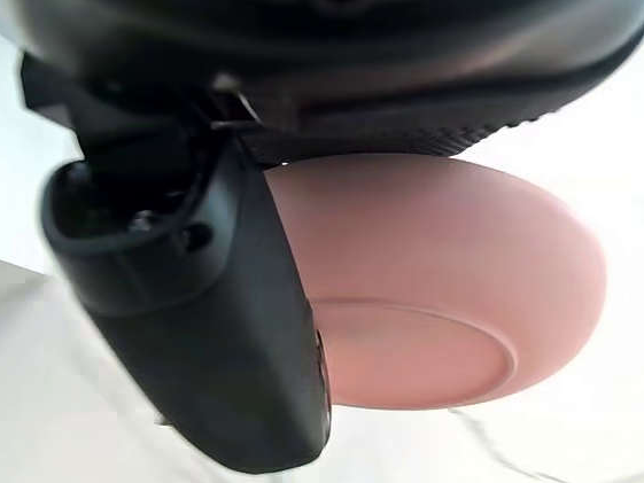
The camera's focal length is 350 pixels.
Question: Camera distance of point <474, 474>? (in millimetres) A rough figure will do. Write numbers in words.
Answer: four hundred forty-five millimetres

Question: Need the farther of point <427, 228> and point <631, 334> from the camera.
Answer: point <631, 334>

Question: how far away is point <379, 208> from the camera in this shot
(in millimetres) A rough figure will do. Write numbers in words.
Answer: ninety-one millimetres

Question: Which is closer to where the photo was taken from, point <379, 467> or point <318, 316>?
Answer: point <318, 316>

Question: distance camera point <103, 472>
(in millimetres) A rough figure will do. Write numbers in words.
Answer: six hundred forty-nine millimetres

